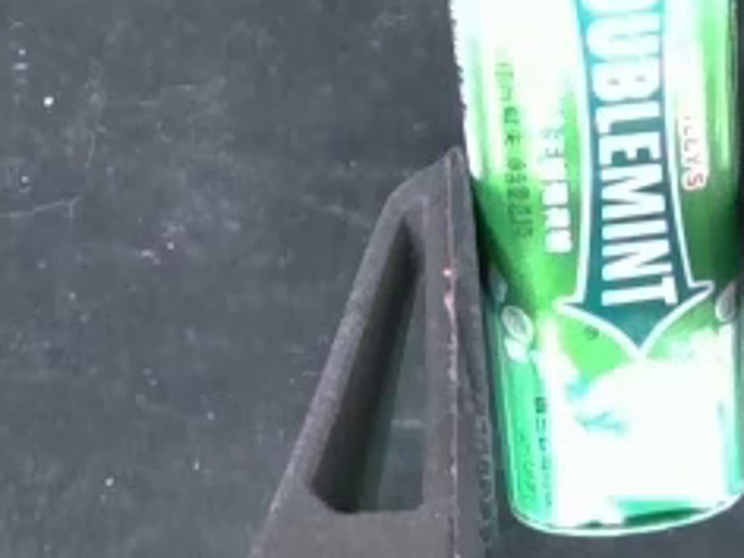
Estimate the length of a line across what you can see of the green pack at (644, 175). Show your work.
Physical size ≈ 2.8 cm
Edge pixels: (478, 191), (735, 167)
Size in pixels = √((735 − 478)² + (191 − 167)²) = 258 px
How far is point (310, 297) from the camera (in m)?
0.131
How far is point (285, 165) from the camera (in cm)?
12.5
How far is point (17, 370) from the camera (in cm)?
13.1
